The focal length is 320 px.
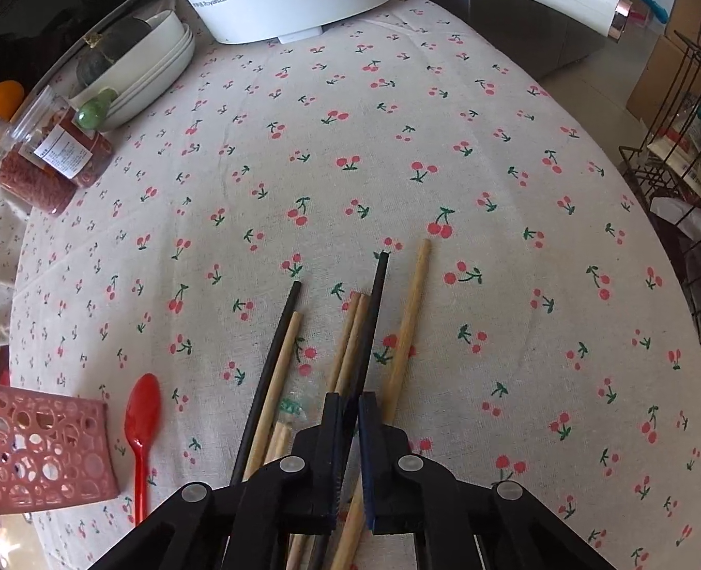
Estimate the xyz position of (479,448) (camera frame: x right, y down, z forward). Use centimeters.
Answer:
(5.4, 6.7, 11.2)

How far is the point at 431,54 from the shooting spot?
0.201m

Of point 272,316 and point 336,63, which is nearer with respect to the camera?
point 272,316

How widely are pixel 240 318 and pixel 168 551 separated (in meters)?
0.122

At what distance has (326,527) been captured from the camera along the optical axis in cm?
6.0

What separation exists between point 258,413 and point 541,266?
0.490 feet

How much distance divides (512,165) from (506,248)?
0.055 meters

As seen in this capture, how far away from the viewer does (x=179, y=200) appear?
193 millimetres

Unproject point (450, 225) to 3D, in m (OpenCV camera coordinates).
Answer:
(0.048, -0.030, 0.149)

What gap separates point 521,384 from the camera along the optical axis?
0.385ft

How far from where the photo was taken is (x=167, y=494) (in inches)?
5.01

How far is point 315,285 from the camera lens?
0.498 feet

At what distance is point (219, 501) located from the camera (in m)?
0.062

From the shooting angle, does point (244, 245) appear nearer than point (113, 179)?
Yes

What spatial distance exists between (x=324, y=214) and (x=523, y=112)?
0.151m

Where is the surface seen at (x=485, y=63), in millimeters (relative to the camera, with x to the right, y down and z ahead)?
(103, -177, 189)

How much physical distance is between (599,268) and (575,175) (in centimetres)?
6.0

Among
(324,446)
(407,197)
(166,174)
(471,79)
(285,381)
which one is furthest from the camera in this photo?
(166,174)

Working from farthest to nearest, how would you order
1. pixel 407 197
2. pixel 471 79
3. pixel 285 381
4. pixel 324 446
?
pixel 471 79
pixel 407 197
pixel 285 381
pixel 324 446

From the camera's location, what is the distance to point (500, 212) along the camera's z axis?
0.146m

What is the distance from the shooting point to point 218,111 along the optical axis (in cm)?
22.0

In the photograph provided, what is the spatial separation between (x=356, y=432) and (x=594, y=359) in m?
0.114

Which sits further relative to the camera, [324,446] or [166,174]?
[166,174]
